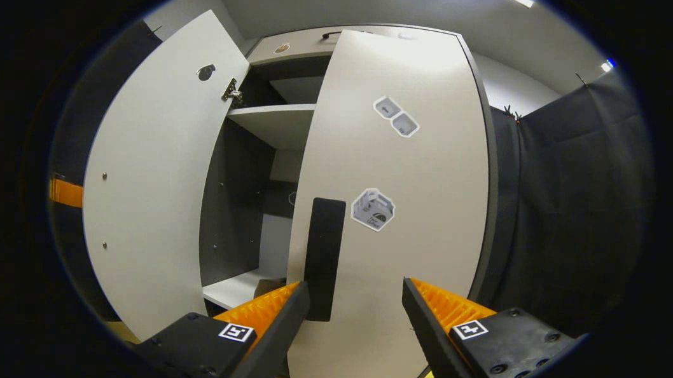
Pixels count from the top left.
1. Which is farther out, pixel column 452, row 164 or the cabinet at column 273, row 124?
the cabinet at column 273, row 124
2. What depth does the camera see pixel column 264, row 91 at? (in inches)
19.1 inches
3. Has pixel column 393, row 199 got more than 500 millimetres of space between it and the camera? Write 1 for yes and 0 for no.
0
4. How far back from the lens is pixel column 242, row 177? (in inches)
19.2 inches
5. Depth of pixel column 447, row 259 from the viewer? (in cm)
20.5 centimetres
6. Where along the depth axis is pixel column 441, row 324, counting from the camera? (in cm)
6.8 centimetres
